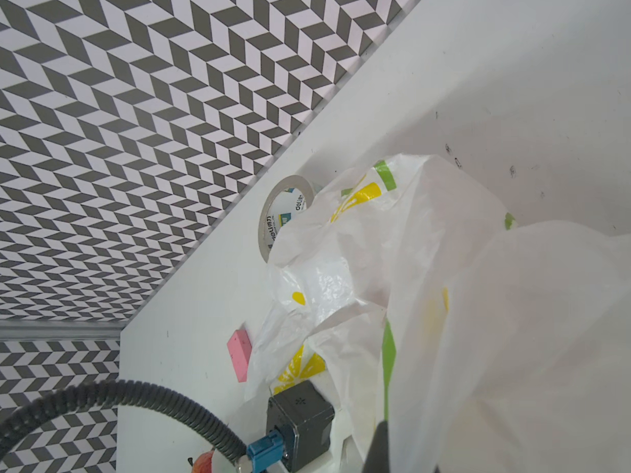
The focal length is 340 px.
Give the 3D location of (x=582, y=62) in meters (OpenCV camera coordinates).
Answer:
(0.200, -0.123, 0.226)

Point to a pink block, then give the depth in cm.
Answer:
(237, 354), 48.9 cm

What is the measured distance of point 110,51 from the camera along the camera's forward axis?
0.398m

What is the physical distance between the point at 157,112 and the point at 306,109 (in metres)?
0.181

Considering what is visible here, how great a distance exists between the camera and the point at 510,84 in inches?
10.47

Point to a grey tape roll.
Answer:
[284, 211]

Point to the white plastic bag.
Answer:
(556, 349)

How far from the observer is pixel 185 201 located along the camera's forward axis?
59.0 centimetres

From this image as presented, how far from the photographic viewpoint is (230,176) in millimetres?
565

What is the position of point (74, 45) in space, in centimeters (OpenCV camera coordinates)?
(-23.0, -17.6, 38.9)

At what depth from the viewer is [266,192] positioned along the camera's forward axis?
1.687ft

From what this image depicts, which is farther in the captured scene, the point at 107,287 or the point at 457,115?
the point at 107,287

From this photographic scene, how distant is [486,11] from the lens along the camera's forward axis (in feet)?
0.965

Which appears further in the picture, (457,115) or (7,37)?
(7,37)

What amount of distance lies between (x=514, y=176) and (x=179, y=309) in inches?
23.30

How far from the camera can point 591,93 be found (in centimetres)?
21.9

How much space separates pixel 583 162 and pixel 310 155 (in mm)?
310

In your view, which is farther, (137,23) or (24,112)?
(24,112)

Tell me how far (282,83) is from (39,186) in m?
0.339

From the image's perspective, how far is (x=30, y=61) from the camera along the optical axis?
0.394 metres
